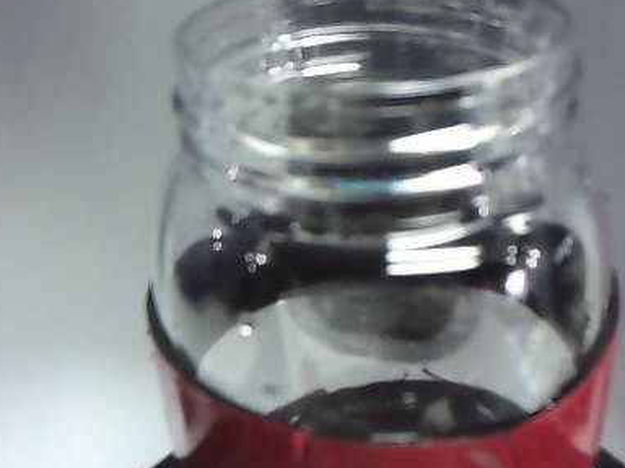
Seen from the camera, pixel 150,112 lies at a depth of 13.2 centimeters.
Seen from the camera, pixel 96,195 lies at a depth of 14.7 centimeters.
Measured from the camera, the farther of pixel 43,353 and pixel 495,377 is pixel 43,353.
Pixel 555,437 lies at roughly 7.3 centimeters from the camera.
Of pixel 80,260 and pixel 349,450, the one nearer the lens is pixel 349,450.
